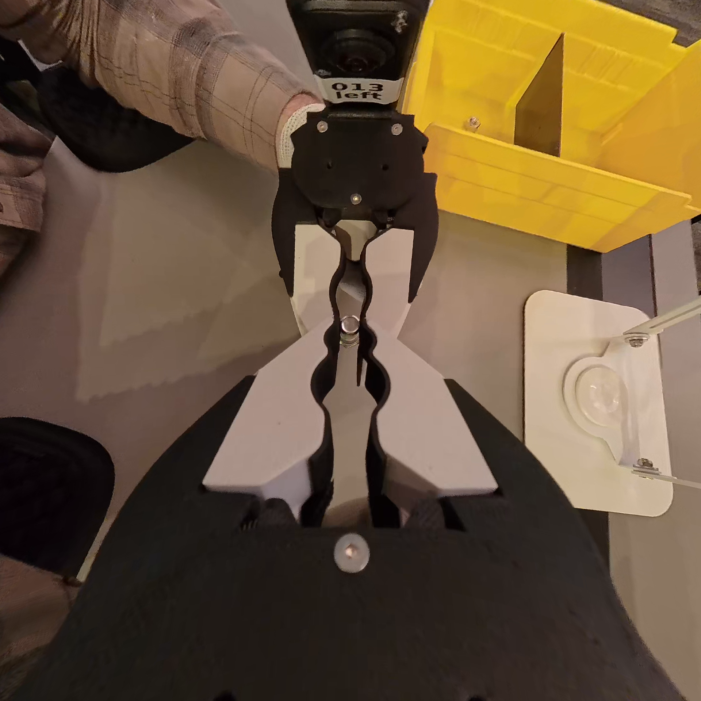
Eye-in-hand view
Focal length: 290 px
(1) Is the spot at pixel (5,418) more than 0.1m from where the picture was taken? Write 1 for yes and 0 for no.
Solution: 1
